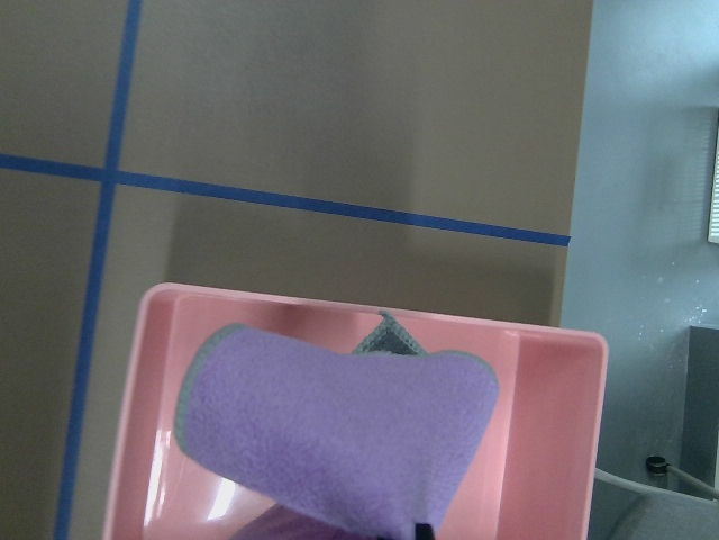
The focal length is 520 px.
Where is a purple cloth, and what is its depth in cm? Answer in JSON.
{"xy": [361, 443], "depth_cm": 18.2}
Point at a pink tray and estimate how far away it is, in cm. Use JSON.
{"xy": [525, 488], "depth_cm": 44.2}
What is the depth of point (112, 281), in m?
0.392
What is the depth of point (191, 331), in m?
0.403
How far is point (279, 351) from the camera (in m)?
0.208
